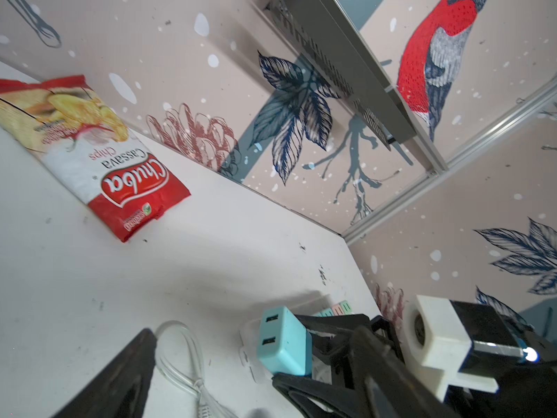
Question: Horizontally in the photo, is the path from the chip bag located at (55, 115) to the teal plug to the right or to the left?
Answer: right

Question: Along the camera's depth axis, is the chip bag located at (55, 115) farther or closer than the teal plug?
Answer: farther

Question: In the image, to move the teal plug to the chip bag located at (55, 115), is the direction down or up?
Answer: up

